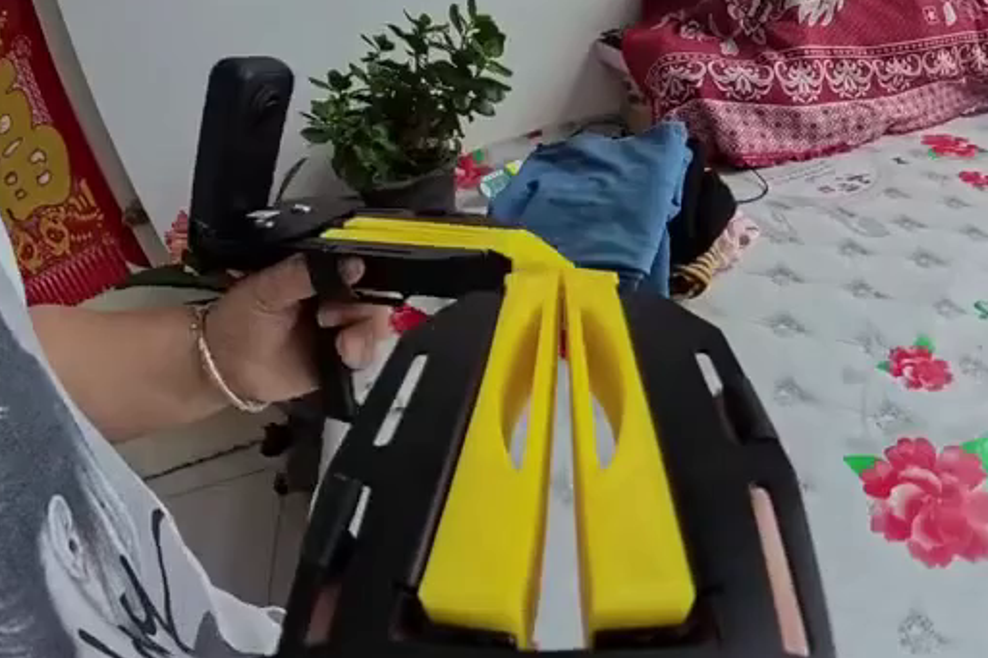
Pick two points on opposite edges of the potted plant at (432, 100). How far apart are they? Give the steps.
Real size ≈ 33.9 cm
Edge pixels: (340, 179), (505, 39)
Size in pixels = √((505 − 340)² + (179 − 39)²) = 216 px
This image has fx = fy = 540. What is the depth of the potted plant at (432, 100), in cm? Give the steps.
Depth = focal length × real size / size in pixels = 540 × 33.9 / 216 = 84.8 cm
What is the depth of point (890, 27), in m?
0.914
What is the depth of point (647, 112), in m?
1.124
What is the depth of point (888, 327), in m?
0.535
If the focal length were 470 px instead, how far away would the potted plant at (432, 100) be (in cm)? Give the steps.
Depth = focal length × real size / size in pixels = 470 × 33.9 / 216 = 73.8 cm
